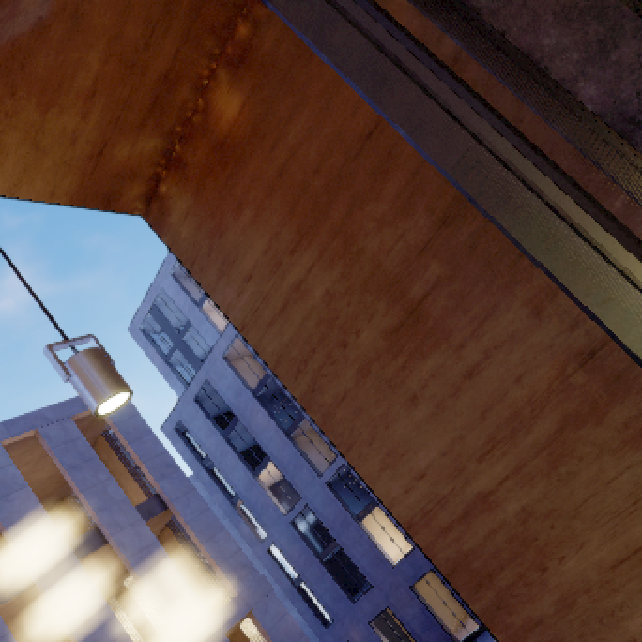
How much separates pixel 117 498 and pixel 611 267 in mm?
20004

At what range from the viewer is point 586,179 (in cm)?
311

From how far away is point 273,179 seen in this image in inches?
178

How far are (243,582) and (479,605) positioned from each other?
1662 cm

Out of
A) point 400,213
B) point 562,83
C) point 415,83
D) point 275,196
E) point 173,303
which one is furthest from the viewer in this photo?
point 173,303

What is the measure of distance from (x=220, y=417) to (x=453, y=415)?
41.0 meters

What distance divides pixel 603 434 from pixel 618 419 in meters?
0.14

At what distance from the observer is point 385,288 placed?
4100 millimetres

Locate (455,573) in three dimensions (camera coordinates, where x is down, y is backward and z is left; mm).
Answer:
(1761, -4242, -971)

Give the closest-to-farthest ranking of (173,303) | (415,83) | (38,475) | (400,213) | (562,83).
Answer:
1. (415,83)
2. (562,83)
3. (400,213)
4. (38,475)
5. (173,303)

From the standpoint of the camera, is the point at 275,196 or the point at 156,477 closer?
the point at 275,196

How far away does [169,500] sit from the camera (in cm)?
2019

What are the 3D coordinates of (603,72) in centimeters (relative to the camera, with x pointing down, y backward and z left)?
(-134, -293, -152)

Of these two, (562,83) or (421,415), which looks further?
(421,415)

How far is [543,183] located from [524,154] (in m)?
0.08

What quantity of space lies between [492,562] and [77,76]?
4316 millimetres

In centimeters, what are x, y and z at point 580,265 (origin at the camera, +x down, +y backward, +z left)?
(-13, -130, -60)

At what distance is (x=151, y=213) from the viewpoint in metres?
5.41

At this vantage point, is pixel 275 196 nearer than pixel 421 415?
No

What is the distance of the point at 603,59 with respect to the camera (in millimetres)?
2920

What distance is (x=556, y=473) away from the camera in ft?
11.8

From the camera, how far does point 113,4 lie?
4.04 metres

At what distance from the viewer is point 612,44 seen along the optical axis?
288cm
